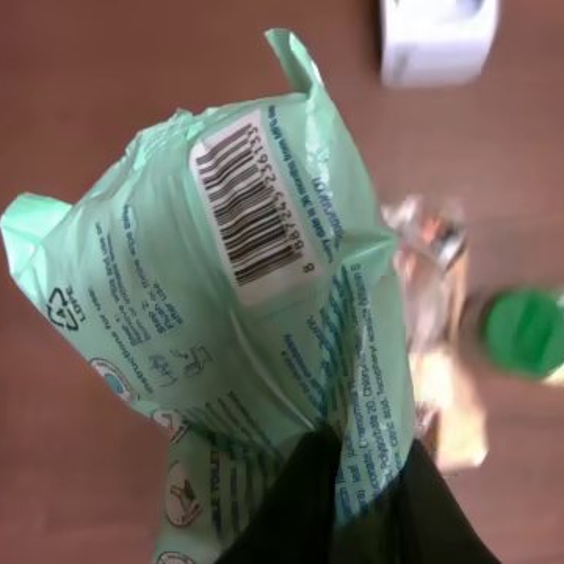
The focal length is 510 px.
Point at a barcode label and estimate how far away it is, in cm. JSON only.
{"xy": [270, 259], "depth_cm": 9.0}
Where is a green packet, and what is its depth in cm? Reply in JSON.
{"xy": [207, 274], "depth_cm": 9.3}
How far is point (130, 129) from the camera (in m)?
0.442
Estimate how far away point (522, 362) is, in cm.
36.4
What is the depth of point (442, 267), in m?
0.443
